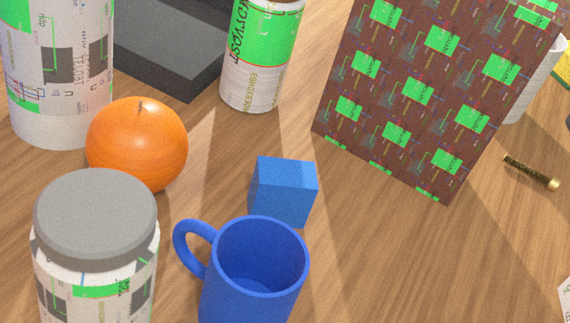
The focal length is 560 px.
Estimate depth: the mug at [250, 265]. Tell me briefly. I'd estimate 0.427 m.
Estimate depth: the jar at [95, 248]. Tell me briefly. I'd estimate 0.255 m.
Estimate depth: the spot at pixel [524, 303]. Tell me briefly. I'd estimate 0.491 m.
